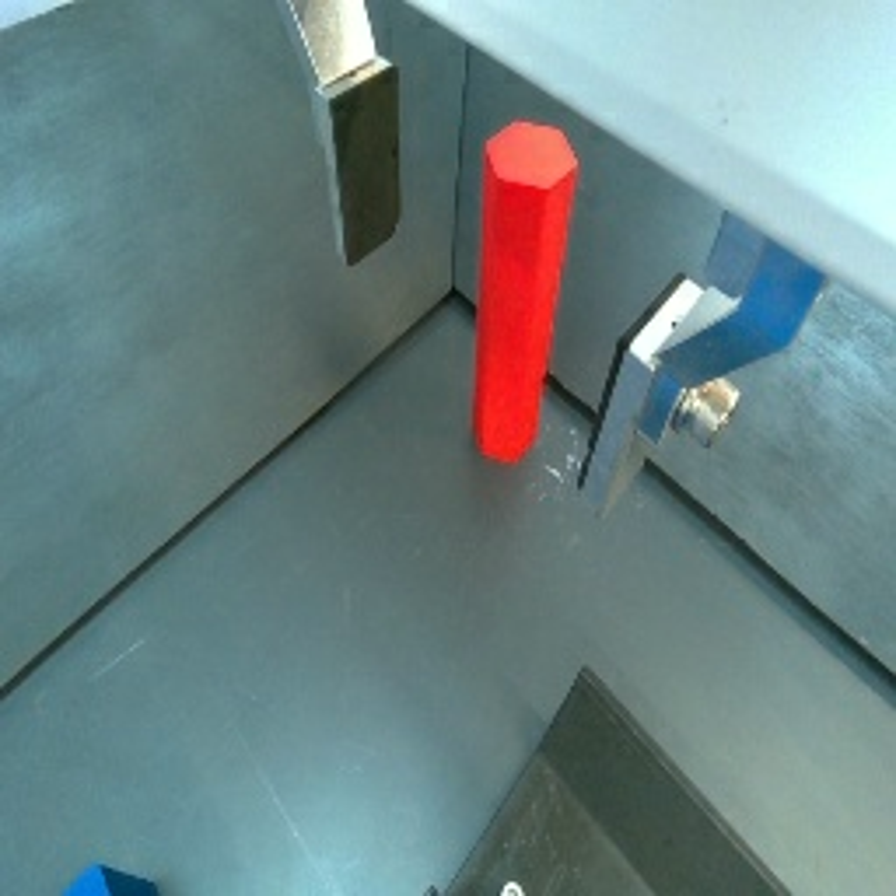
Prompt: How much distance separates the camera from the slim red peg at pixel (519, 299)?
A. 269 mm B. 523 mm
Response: A

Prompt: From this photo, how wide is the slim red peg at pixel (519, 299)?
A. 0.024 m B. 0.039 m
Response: B

